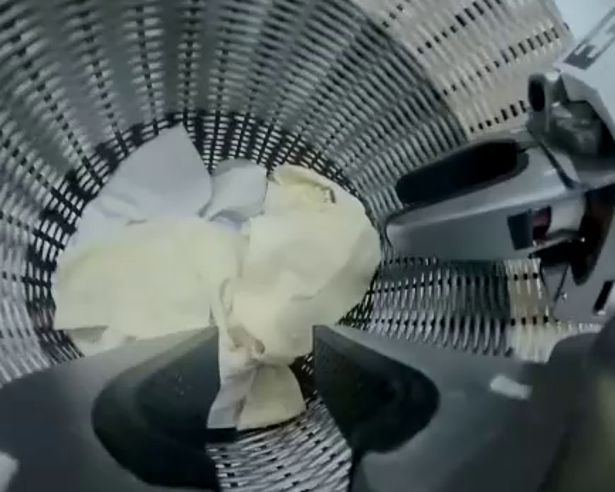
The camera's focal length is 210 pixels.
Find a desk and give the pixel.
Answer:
desk not visible
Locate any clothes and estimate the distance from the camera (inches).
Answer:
(231, 270), 6.3 inches
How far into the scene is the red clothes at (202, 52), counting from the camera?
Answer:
not in frame
